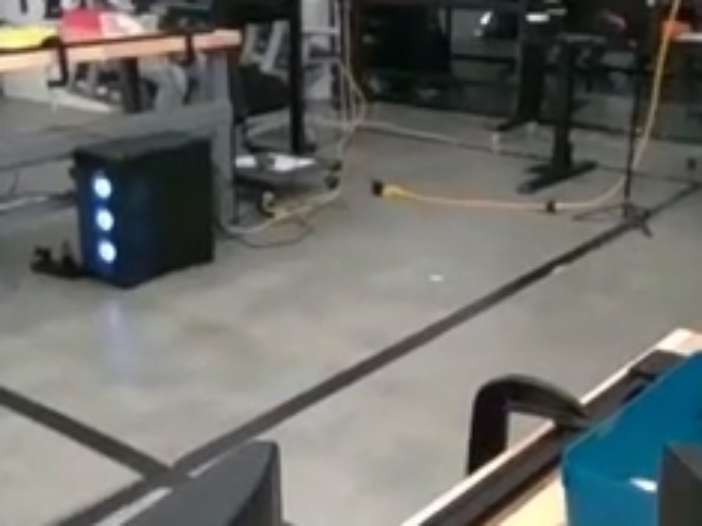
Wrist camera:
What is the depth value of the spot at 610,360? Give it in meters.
roughly 2.914 m

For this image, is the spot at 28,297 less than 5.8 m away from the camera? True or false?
true

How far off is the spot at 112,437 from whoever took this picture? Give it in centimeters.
roughly 250.9 cm

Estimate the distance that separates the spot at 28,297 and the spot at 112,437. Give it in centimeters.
roughly 113.9 cm

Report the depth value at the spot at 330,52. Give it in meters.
roughly 5.646 m

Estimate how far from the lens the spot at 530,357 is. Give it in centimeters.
roughly 294.5 cm

